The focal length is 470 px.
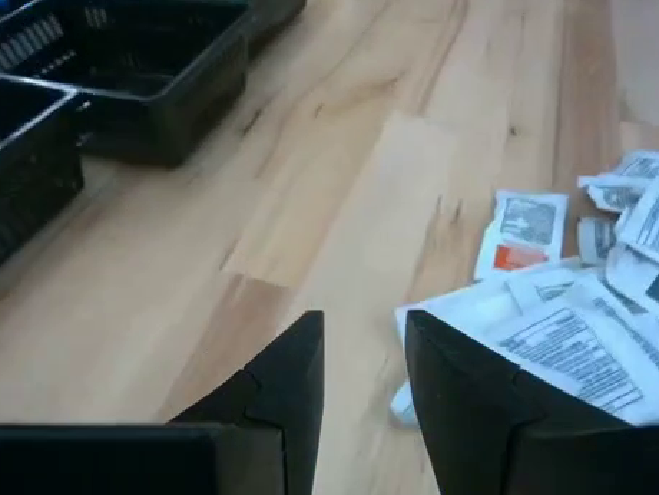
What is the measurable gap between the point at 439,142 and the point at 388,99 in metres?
0.06

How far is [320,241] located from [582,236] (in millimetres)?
120

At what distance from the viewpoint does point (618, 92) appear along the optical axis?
0.30 metres

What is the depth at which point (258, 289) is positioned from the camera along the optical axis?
0.20m

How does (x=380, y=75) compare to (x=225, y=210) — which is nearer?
(x=225, y=210)

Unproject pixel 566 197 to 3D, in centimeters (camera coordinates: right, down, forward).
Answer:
(11.5, -2.4, 22.5)

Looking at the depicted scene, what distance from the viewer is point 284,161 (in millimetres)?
263

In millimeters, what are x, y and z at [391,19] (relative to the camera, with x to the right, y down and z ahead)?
(53, -193, 394)

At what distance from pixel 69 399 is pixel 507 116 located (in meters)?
0.27

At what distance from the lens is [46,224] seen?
0.23 m

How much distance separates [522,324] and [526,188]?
9.3cm

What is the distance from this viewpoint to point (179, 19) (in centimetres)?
29.7

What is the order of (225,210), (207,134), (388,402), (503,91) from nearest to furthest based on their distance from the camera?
1. (388,402)
2. (225,210)
3. (207,134)
4. (503,91)

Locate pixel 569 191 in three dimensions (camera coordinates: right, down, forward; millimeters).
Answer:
(121, -28, 234)

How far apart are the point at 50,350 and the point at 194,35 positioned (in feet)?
0.71

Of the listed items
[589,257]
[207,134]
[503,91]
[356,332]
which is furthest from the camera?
[503,91]

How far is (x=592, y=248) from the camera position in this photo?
8.12 inches

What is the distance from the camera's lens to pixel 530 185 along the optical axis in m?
0.24

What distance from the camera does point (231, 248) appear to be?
0.22 m

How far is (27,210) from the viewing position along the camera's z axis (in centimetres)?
21.5

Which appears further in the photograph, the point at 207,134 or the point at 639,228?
the point at 207,134

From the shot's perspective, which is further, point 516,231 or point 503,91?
point 503,91

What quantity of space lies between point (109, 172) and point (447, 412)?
0.24 metres
